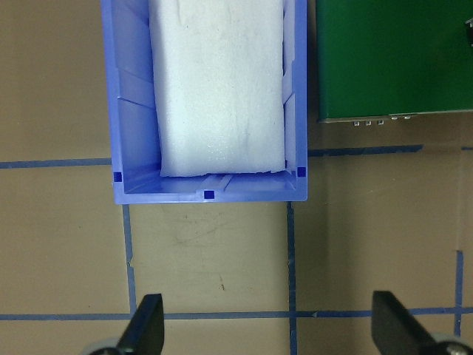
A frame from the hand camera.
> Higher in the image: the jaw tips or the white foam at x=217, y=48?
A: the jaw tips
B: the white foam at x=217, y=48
B
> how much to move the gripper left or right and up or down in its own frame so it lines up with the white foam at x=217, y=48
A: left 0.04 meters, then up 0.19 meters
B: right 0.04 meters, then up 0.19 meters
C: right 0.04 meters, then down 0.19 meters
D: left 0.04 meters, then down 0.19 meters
A
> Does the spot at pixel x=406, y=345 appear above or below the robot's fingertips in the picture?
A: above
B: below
B
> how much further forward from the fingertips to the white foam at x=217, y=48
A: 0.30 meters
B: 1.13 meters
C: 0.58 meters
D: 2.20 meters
A
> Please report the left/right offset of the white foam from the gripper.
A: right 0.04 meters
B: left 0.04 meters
B
